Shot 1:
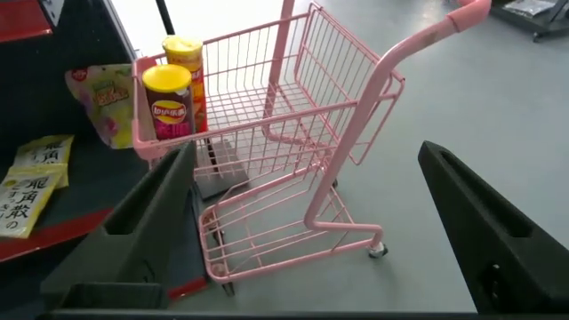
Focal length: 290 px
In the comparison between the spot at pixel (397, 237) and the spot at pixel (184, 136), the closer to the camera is the spot at pixel (184, 136).
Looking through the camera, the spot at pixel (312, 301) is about 101.1 cm away.
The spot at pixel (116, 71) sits 67.6 cm from the camera.
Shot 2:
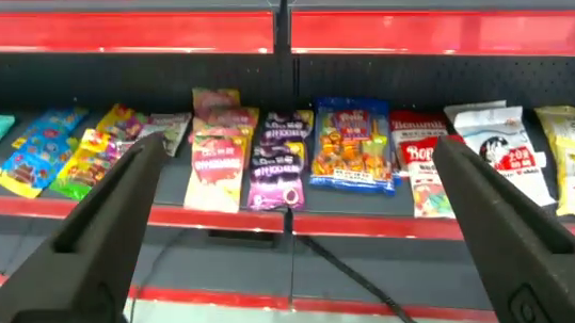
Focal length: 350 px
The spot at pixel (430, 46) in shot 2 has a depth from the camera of 34.2 cm.
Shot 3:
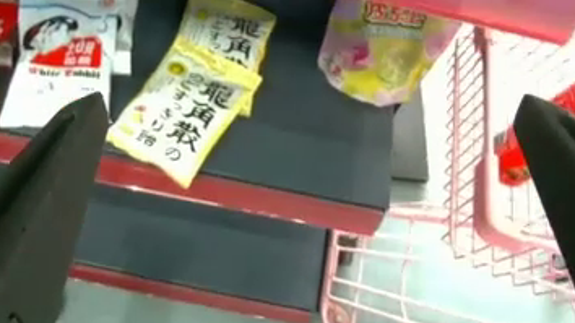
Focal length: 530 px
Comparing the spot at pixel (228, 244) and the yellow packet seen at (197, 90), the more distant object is the spot at pixel (228, 244).
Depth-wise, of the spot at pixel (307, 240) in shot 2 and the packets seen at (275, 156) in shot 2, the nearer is the packets seen at (275, 156) in shot 2.
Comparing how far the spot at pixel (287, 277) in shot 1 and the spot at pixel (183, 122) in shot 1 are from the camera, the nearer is the spot at pixel (183, 122) in shot 1.
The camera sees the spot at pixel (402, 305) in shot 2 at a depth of 94.7 cm.
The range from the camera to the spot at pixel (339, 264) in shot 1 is 110.2 cm.
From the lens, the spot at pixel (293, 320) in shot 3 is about 105.4 cm away.
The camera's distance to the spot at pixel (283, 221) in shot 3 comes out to 107.7 cm.
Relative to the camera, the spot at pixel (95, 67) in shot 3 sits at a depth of 66.7 cm.
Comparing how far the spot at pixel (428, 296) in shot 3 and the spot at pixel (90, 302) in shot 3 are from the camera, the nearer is the spot at pixel (90, 302) in shot 3.
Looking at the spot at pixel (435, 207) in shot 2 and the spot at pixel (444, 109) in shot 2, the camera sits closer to the spot at pixel (435, 207) in shot 2.
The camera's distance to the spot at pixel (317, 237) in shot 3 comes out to 107.7 cm.
